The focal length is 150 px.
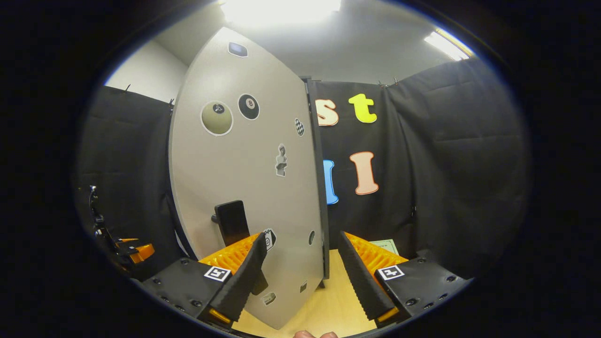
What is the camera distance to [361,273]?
74 mm

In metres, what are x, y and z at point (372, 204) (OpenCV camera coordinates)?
(0.482, 0.243, 0.914)

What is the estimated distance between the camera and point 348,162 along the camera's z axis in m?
0.924

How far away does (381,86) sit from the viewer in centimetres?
98.6

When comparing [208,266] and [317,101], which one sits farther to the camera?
[317,101]

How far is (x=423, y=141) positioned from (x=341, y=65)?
993mm

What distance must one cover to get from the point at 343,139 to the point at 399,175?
0.496 metres

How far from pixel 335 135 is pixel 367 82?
30.40 inches

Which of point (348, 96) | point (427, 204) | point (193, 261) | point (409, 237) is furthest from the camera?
point (348, 96)

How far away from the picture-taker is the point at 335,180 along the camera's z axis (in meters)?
0.909

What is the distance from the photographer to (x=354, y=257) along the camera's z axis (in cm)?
9.6

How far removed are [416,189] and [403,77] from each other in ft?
3.273

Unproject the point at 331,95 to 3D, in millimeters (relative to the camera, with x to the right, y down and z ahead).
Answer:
(225, -648, 956)

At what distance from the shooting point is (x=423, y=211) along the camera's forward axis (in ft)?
2.237

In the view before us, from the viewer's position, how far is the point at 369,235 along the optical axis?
0.906 m

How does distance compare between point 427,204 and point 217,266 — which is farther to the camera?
point 427,204

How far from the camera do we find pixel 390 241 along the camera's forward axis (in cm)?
61.7
